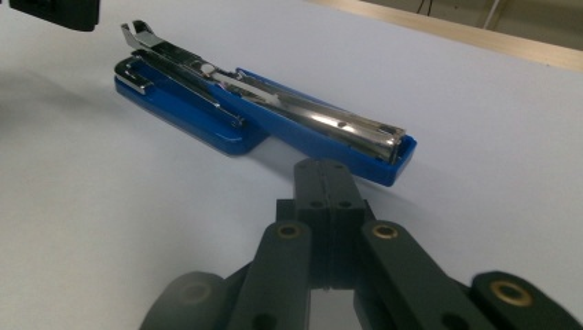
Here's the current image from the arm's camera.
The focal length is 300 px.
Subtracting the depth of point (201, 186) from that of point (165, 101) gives 3.6 cm.
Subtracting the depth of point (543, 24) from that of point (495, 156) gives -89.0 cm.
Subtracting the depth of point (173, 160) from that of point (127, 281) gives -4.8 cm.
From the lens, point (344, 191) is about 7.8 cm away.
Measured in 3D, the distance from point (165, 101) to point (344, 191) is 16.0 cm.
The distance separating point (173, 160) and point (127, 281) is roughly 7.1 cm.
